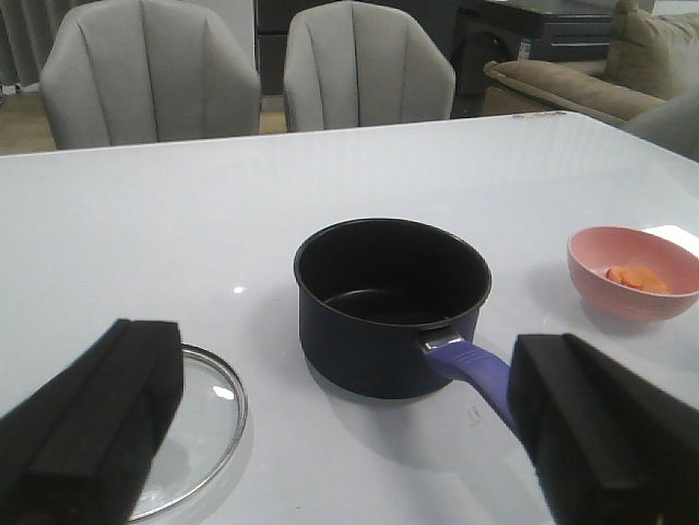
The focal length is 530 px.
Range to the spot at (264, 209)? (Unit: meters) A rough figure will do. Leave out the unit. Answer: 0.72
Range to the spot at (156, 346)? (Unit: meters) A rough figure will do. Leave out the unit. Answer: 0.09
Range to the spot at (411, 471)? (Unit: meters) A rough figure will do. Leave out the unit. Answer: 0.38
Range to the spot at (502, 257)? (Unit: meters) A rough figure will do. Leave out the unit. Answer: 0.63
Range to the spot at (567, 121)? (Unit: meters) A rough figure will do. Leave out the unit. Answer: 1.11
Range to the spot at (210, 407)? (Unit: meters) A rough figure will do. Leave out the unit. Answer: 0.43
